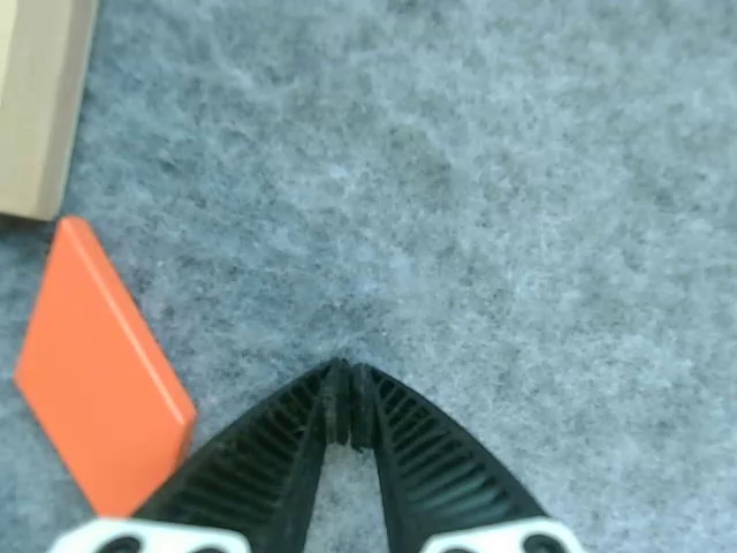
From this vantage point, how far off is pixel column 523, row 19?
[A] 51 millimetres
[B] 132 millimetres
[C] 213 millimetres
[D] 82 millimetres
[B] 132 millimetres

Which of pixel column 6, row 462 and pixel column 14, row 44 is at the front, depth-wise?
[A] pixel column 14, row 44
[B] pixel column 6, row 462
[A] pixel column 14, row 44

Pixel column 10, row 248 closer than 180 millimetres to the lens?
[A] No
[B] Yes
[B] Yes

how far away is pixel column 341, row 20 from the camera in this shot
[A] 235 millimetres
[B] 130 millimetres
[B] 130 millimetres

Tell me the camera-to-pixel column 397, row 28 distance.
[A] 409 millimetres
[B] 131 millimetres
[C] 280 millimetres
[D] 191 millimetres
[B] 131 millimetres

